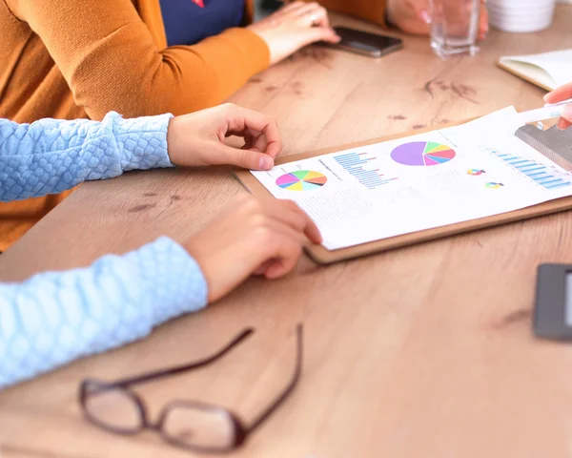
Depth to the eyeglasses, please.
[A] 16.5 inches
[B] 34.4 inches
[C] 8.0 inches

B

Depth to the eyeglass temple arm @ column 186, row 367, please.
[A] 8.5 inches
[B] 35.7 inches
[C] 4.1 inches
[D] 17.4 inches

B

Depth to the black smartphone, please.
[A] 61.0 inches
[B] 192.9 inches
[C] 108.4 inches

A

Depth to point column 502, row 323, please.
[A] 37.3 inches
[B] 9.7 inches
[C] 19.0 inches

A

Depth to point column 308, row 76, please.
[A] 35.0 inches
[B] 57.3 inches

B

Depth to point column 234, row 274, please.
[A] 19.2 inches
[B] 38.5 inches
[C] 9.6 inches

B

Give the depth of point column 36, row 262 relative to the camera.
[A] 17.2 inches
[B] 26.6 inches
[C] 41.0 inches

C

